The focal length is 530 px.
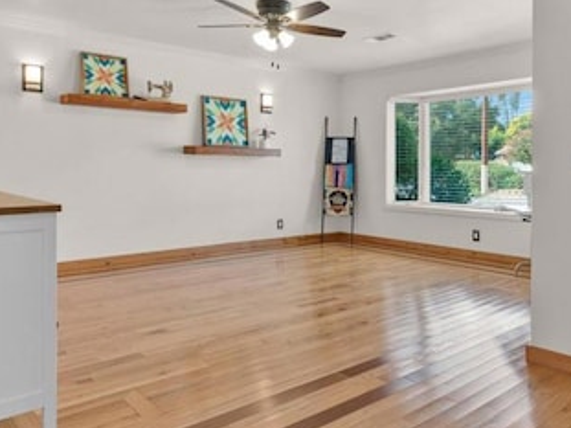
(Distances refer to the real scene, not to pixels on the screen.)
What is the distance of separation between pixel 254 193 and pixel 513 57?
136 inches

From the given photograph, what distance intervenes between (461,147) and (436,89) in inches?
30.9

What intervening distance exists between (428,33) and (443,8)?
83 cm

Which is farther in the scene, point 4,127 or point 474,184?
point 474,184

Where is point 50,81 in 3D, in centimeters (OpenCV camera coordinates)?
(-226, -130, 533)

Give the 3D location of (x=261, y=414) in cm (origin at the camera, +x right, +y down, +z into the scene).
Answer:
(-9, 84, 231)

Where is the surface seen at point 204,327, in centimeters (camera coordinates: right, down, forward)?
(-51, 73, 355)

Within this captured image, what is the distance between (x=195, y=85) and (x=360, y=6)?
2.54 meters

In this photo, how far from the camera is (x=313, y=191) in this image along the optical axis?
24.4 ft

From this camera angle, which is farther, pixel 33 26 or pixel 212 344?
pixel 33 26

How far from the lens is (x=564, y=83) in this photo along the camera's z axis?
8.44 feet

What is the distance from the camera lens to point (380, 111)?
23.0ft

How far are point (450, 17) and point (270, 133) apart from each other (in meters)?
2.90

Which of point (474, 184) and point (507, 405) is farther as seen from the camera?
point (474, 184)

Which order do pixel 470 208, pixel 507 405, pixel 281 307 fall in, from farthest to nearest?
pixel 470 208 → pixel 281 307 → pixel 507 405

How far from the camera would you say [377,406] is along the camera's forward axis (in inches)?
91.8

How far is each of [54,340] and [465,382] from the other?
72.0 inches

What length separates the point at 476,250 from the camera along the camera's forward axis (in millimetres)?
5912

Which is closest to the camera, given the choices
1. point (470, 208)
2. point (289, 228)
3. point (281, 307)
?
point (281, 307)

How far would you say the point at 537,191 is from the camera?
108 inches

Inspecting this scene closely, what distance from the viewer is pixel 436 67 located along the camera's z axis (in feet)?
20.5

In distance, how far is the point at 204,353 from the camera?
306 cm

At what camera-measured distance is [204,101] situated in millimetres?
6272
